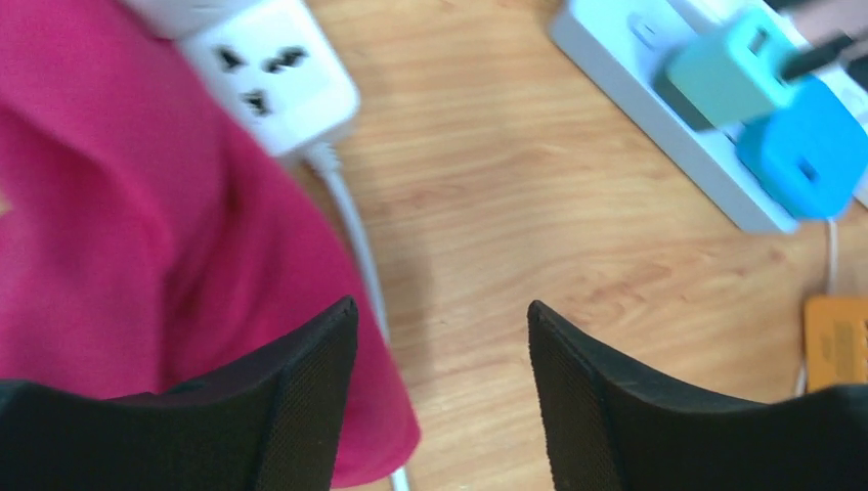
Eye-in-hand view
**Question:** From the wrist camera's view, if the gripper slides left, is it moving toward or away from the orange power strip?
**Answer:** away from

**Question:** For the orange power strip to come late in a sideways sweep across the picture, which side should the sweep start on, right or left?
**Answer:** left

